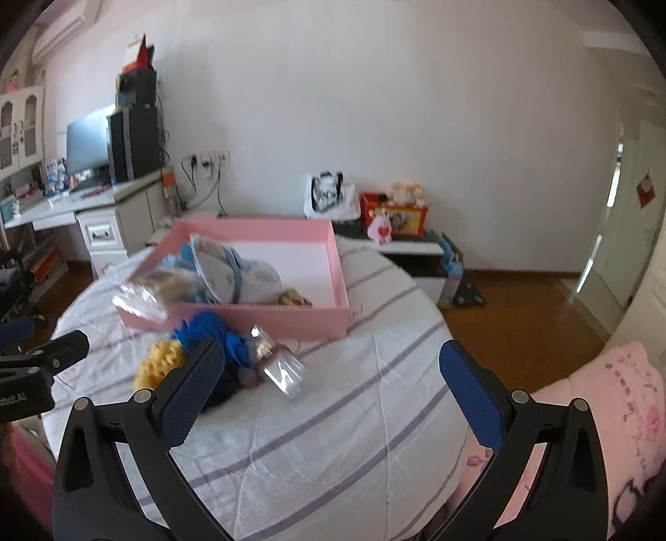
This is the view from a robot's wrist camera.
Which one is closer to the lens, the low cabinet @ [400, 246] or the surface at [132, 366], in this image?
the surface at [132, 366]
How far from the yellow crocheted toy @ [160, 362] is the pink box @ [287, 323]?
13.4 cm
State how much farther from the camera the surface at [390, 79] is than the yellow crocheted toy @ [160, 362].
86.9 cm
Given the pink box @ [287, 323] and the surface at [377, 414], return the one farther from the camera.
the pink box @ [287, 323]
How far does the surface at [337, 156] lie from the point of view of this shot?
127.3 cm
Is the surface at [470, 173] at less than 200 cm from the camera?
yes
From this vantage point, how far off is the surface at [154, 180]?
106.2 cm
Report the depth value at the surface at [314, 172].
131.0 cm
